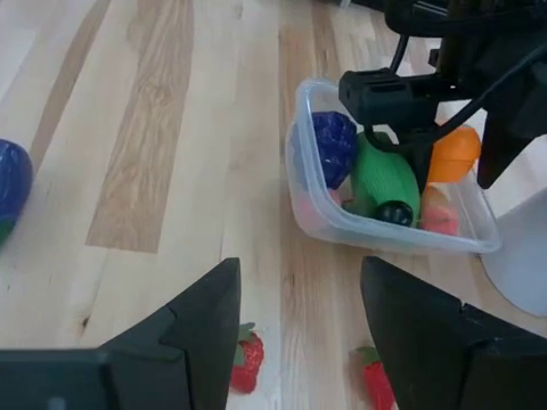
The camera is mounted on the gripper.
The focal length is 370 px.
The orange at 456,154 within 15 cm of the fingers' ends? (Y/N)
N.
